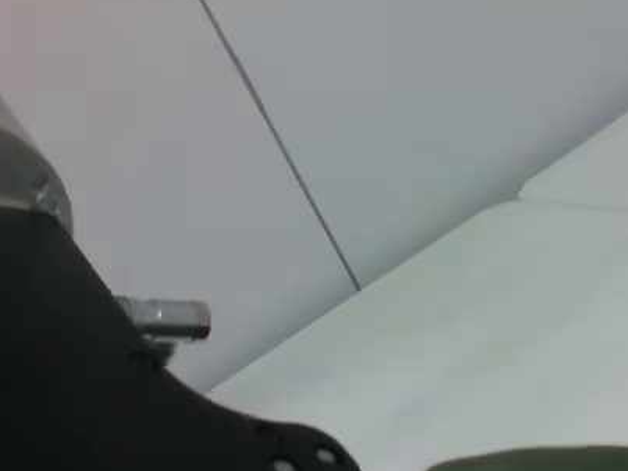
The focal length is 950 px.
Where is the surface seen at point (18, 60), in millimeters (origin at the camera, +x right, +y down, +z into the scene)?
(-224, -133, 759)

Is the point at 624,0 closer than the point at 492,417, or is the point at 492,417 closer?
the point at 492,417

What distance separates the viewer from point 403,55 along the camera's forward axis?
0.851 metres

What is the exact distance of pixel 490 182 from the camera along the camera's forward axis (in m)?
0.897

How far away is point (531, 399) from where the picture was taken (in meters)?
0.515

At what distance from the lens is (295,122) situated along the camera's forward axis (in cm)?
83.0

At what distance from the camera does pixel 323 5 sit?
2.698 feet

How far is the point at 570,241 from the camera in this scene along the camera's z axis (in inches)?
27.02

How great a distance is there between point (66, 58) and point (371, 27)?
256 mm

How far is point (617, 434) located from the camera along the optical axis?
1.456 ft

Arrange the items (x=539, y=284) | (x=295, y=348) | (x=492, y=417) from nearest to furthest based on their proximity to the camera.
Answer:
(x=492, y=417) → (x=539, y=284) → (x=295, y=348)

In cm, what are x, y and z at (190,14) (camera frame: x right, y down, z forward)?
(-9.9, -17.8, 79.1)

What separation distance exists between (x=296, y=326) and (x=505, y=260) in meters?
0.222

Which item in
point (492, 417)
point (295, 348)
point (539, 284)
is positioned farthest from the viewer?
point (295, 348)

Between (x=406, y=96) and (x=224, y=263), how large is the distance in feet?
0.727

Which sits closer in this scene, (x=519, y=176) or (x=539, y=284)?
(x=539, y=284)

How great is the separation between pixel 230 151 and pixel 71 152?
127mm

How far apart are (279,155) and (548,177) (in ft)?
0.796

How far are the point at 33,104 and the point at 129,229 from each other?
0.121m

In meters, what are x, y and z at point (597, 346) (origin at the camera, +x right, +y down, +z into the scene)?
(0.162, 0.063, 0.529)

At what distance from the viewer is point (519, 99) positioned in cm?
89.3

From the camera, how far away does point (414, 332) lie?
68.6cm

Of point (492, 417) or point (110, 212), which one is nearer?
point (492, 417)
